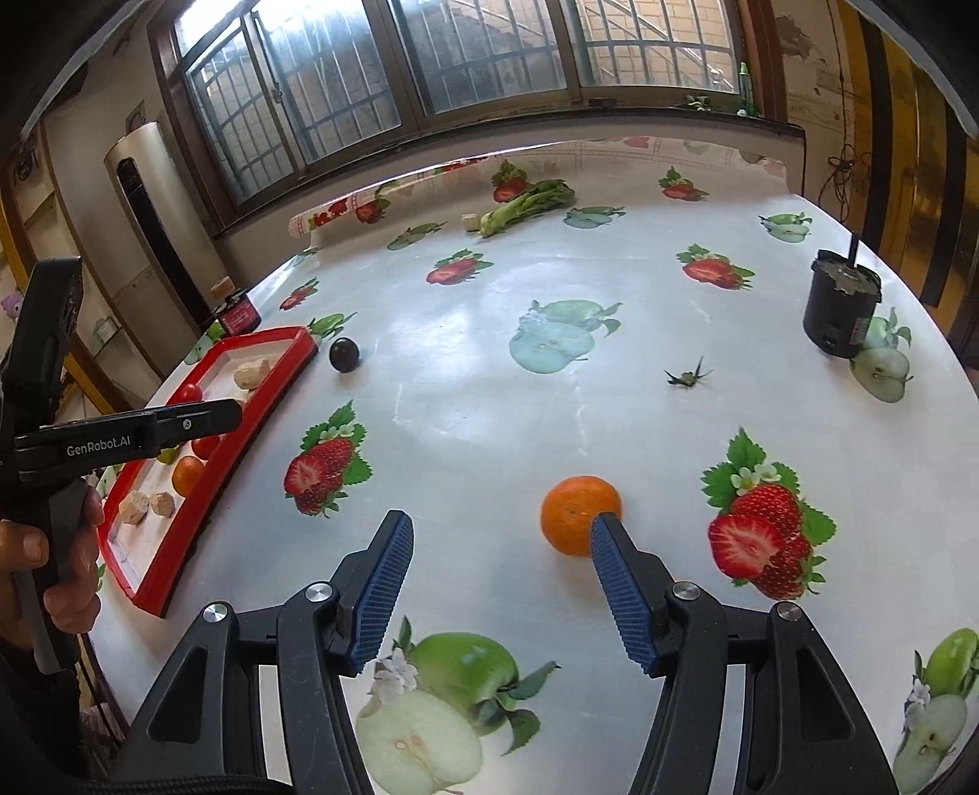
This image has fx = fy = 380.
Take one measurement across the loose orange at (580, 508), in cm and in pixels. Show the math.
Real size ~ 3.6 cm
Edge pixels: (551, 546), (603, 480)
Size in the image = sqrt((603 - 551)**2 + (546 - 480)**2) = 84 px
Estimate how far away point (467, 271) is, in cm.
37.8
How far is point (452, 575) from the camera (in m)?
0.170
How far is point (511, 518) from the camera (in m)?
0.184
